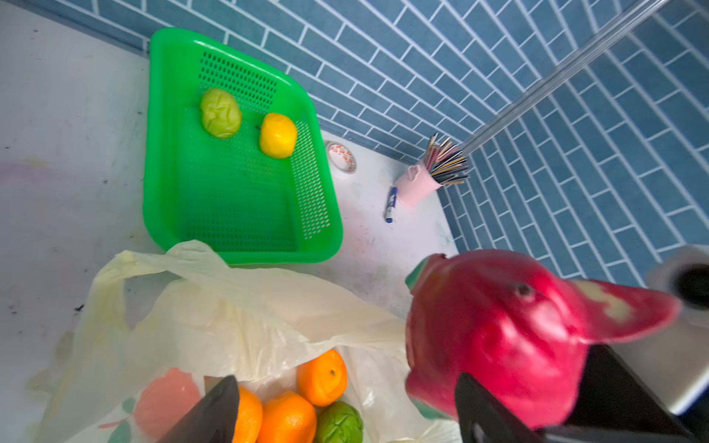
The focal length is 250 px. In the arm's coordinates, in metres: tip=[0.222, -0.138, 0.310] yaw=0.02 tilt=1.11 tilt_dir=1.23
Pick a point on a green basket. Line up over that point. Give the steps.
Green basket: at (247, 202)
Spot straight below the gripper: (200, 394)
Offset right in the picture ≈ 0.004 m
Offset up in the picture ≈ 0.278 m
Picture right, in the arm's axes = (cos(yaw), sin(yaw)) = (cos(0.02), sin(0.02)) = (1.000, 0.020)
Picture up, in the arm's axes = (-sin(yaw), cos(yaw)) = (-0.020, 1.000)
Move = offset right * picture right + offset up * picture up = 0.004 * (1.000, 0.020) + 0.278 * (-0.020, 1.000) = (-0.002, 0.278) m
Target = tip + move = (0.222, -0.138) + (-0.002, 0.278) = (0.220, 0.140) m
Length of the move = sqrt((-0.002)^2 + 0.278^2) = 0.278 m
Already lined up (within 0.02 m)? 0.278 >= 0.02, so no
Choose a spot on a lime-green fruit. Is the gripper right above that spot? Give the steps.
Lime-green fruit: at (341, 426)
Spot straight below the gripper: (200, 394)
Offset right in the picture ≈ 0.171 m
Offset up in the picture ≈ -0.036 m
Picture right, in the arm's axes = (cos(yaw), sin(yaw)) = (cos(0.02), sin(0.02)) = (1.000, 0.020)
Picture up, in the arm's axes = (-sin(yaw), cos(yaw)) = (-0.020, 1.000)
Move = offset right * picture right + offset up * picture up = 0.171 * (1.000, 0.020) + (-0.036) * (-0.020, 1.000) = (0.172, -0.033) m
Target = tip + move = (0.222, -0.138) + (0.172, -0.033) = (0.394, -0.171) m
Length of the move = sqrt(0.172^2 + (-0.033)^2) = 0.175 m
Lined up (within 0.02 m)? 0.175 >= 0.02, so no
